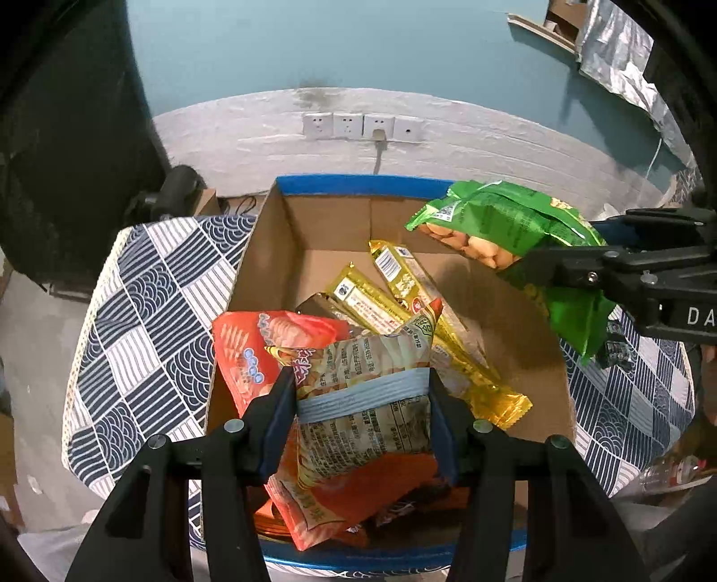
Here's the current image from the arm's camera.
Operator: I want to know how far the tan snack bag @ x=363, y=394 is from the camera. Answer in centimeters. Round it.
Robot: around 9 centimeters
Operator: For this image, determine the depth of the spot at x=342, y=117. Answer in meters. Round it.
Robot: around 0.64 meters
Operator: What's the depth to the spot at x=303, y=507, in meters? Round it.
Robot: around 0.11 meters
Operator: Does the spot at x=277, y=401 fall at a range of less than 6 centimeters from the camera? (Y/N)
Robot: N
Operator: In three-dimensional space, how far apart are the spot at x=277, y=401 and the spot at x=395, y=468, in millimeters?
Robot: around 94 millimeters
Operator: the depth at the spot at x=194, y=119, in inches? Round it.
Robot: around 23 inches
